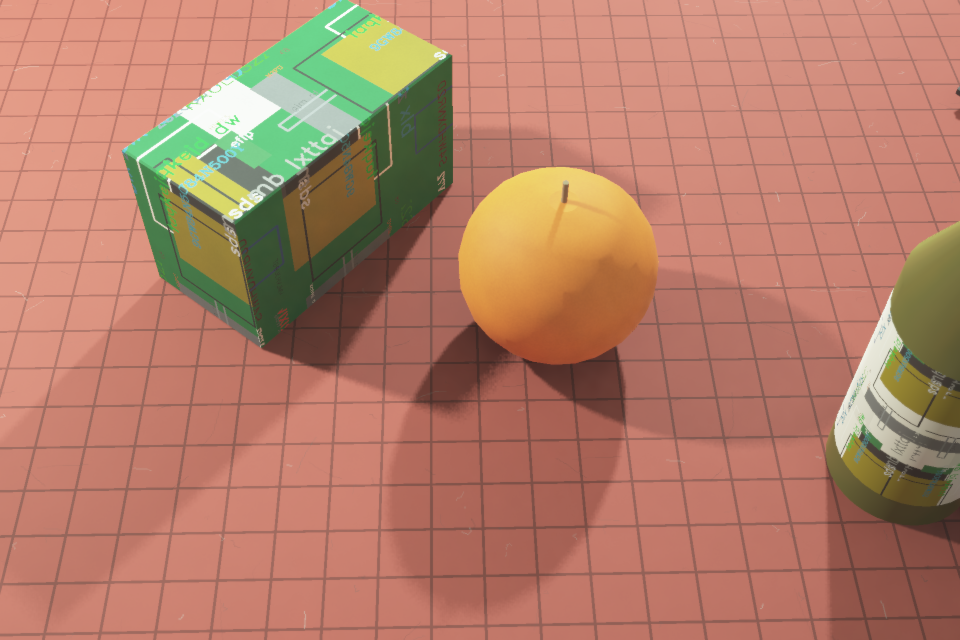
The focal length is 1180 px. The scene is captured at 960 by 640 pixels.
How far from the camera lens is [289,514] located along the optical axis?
46.1cm

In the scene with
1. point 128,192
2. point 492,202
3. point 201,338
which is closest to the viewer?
point 492,202

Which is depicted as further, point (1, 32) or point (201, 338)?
point (1, 32)

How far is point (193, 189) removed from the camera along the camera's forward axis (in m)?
0.46

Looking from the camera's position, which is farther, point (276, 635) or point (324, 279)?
point (324, 279)

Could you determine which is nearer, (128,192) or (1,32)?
(128,192)

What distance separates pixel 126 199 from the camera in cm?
56.7

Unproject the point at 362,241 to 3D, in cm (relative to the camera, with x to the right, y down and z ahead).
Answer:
(-5.3, -3.6, 53.4)

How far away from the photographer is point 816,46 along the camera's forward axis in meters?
0.65

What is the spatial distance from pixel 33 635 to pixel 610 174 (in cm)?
33.1

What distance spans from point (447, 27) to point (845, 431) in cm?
32.6

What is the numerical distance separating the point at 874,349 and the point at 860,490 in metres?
0.07

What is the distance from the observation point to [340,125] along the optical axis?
48.5 cm

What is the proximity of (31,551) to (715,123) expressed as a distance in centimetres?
38.2

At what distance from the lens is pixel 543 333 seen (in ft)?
1.52

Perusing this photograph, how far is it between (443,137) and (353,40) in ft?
0.20

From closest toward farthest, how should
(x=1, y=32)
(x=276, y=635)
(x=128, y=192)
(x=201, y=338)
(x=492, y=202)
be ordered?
1. (x=276, y=635)
2. (x=492, y=202)
3. (x=201, y=338)
4. (x=128, y=192)
5. (x=1, y=32)

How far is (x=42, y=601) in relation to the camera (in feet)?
1.43

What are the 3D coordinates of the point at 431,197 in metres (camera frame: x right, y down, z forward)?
(-0.023, -0.059, 0.566)

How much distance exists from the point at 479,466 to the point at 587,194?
0.12 m

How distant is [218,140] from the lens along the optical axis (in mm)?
478

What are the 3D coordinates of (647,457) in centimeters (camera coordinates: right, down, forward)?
(6.8, 5.6, 48.0)

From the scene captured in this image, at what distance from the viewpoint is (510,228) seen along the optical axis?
1.513 ft
